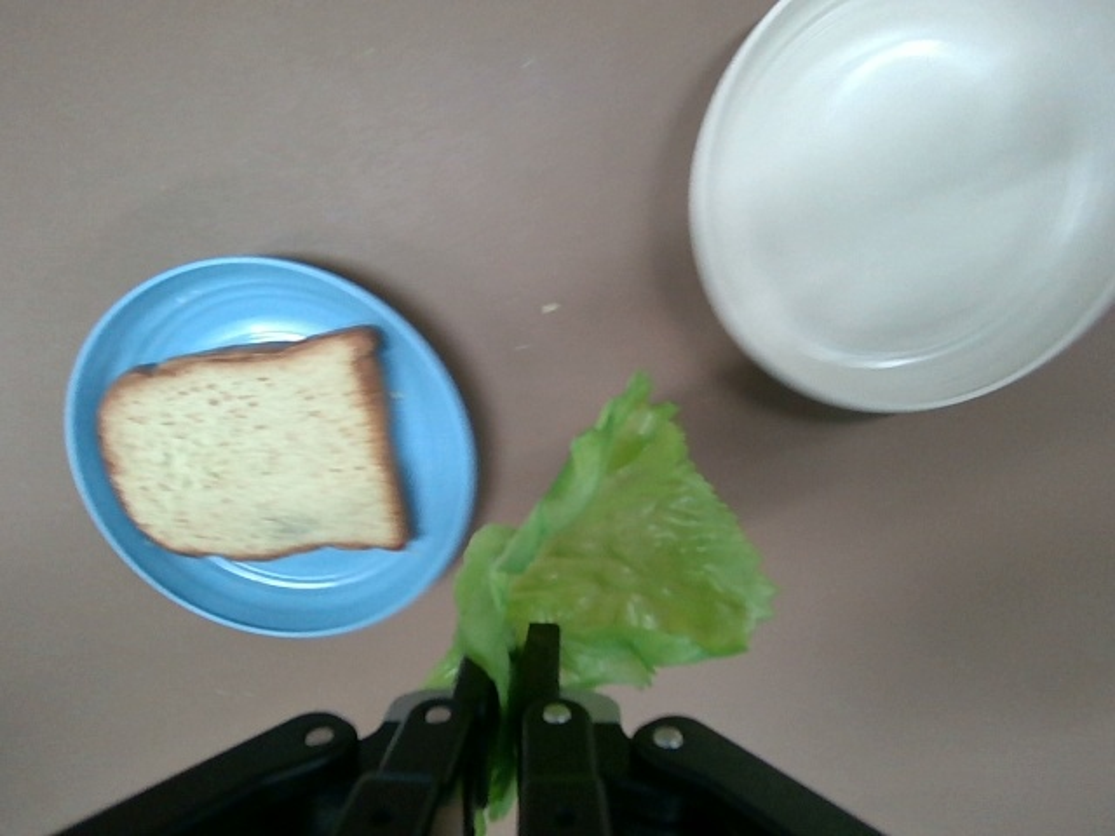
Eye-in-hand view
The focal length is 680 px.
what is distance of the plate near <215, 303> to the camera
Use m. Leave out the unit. 0.327
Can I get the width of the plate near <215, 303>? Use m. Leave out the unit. 0.203
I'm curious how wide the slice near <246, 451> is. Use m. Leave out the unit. 0.147
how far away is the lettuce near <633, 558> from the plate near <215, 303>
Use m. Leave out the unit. 0.260
